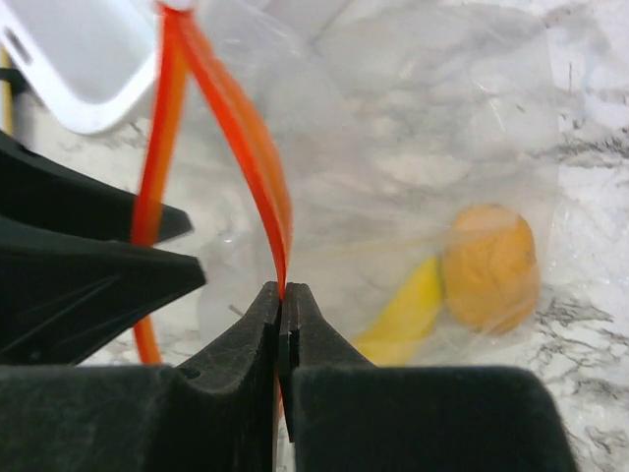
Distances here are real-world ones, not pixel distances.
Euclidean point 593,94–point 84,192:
0.334 meters
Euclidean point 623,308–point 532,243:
0.073 meters
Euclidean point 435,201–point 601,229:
0.115 meters
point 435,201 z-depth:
0.339 meters
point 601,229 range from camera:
0.302 meters
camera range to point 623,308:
0.296 meters
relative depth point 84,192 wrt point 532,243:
-0.129 meters
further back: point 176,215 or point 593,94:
point 593,94
